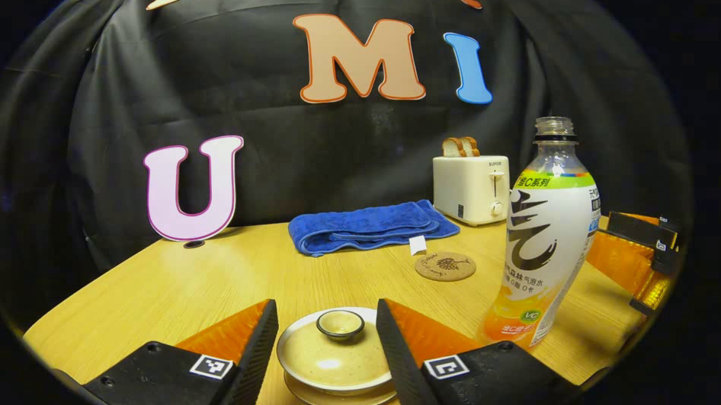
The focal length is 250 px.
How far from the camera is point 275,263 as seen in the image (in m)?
0.38

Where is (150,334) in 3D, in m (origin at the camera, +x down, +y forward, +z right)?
(0.162, 0.145, -0.211)

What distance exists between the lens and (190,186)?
53.6cm

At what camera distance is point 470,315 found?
20.2cm

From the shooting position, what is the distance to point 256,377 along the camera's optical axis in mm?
74

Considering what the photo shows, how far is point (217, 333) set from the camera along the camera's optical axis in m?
0.09

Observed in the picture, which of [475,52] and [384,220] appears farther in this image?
[475,52]

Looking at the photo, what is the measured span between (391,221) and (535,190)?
39.3cm

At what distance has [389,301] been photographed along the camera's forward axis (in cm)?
14.5

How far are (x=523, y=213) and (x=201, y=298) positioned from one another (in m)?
0.34

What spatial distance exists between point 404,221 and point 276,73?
20.43 inches

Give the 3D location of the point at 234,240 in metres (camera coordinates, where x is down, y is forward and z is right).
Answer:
(0.101, 0.490, -0.281)

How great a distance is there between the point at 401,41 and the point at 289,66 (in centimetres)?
32.9

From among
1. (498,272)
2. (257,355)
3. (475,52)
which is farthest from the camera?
(475,52)

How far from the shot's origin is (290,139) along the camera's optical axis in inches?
22.70

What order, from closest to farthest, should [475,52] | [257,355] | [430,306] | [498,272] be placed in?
[257,355] → [430,306] → [498,272] → [475,52]

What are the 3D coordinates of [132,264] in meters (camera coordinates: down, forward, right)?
(0.147, 0.311, -0.444)

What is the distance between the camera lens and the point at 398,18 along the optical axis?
527mm

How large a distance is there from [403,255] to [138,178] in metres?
0.69

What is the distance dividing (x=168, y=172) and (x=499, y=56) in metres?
1.11

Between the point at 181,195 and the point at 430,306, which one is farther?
the point at 181,195

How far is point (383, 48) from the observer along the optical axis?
1.782 ft

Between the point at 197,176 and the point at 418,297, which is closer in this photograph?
the point at 418,297
